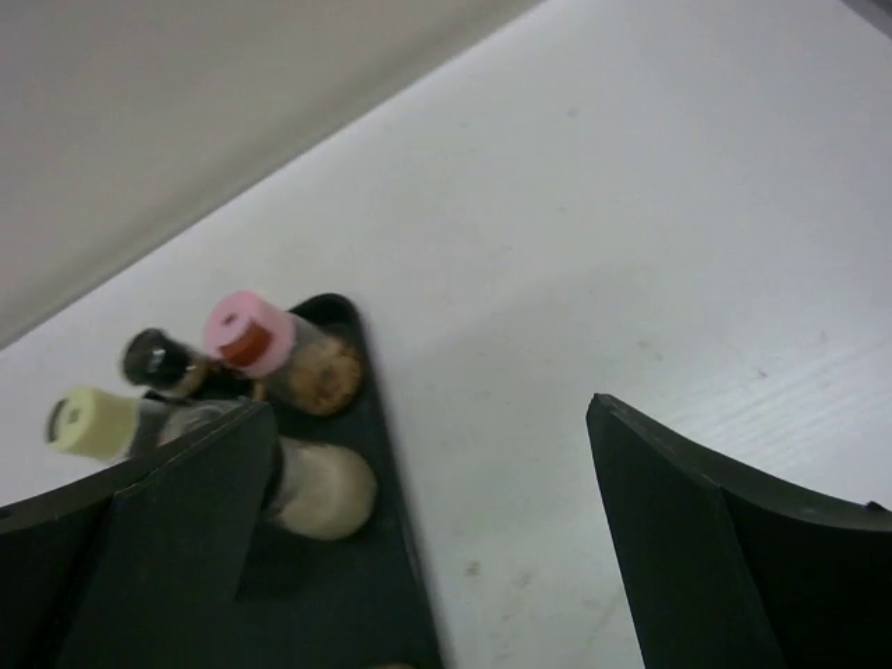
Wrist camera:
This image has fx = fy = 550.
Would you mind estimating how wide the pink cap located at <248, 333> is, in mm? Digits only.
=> 56
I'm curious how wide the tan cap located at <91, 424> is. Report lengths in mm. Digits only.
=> 56
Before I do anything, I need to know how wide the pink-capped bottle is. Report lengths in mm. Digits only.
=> 50
